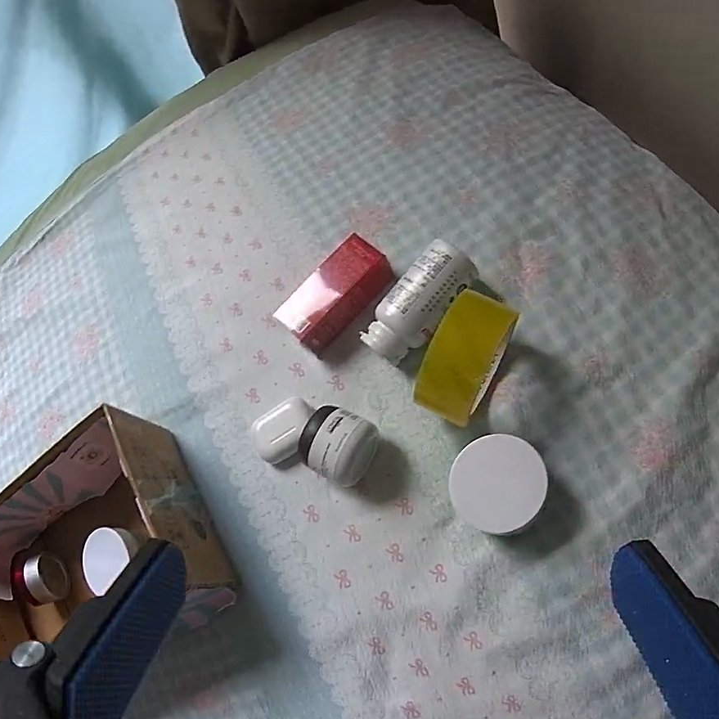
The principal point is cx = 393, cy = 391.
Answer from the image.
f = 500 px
Prompt: Compute the position of the yellow tape roll relative to the camera in mm. Axis convention: x right, y up, z backward.
Response: (49, 40, -327)

